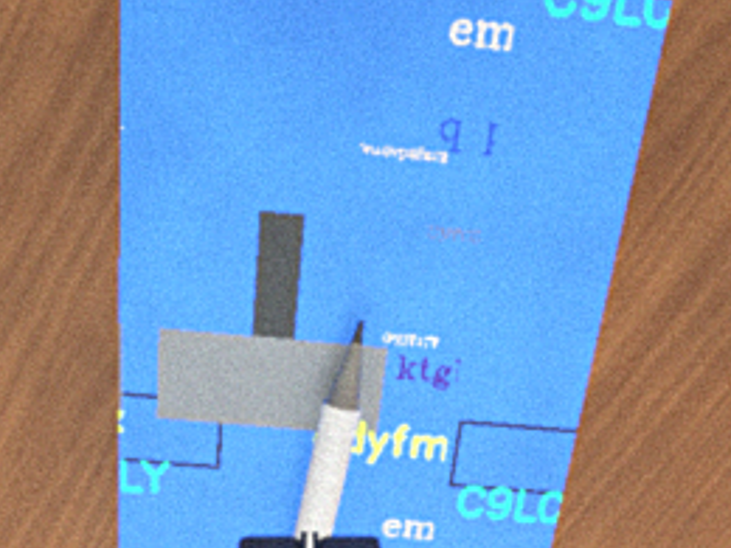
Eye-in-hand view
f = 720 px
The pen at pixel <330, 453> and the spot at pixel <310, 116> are 85 mm apart.
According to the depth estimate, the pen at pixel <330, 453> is 186 mm from the camera.
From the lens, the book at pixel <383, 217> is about 191 mm away.
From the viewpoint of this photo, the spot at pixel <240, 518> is 196 mm away.
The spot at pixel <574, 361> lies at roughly 200 mm from the camera.
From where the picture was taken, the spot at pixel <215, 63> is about 183 mm away.
